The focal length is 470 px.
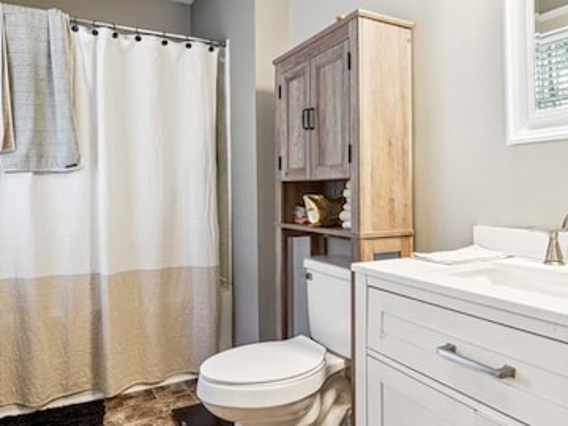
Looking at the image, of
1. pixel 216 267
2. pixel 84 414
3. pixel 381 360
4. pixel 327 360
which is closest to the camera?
pixel 381 360

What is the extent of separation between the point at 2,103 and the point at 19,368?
4.24ft

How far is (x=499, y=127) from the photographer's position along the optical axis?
54.3 inches

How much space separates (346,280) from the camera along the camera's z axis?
5.71 ft

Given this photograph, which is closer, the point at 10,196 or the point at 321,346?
the point at 321,346

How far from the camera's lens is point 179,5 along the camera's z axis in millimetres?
3364

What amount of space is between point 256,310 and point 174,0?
90.3 inches

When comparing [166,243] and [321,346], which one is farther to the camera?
[166,243]

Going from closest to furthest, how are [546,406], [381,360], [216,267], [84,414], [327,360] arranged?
[546,406] < [381,360] < [327,360] < [84,414] < [216,267]

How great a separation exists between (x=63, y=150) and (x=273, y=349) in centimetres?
145

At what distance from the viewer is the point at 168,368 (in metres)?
2.68

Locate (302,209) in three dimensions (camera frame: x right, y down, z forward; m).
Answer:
(0.09, -0.02, 2.16)

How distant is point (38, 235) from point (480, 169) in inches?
82.9

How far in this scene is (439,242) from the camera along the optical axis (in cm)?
161

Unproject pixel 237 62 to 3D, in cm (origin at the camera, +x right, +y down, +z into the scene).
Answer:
(-26, -87, 265)

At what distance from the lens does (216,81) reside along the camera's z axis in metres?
2.77

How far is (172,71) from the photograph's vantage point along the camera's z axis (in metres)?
2.62

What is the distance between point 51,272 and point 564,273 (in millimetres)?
2295

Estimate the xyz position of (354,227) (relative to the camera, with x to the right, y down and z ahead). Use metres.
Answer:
(0.25, 0.05, 1.61)

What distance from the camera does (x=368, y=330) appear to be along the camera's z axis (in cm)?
124

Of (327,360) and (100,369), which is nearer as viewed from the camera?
(327,360)

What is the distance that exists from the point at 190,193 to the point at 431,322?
74.3 inches

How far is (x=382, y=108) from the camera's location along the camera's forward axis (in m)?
1.61
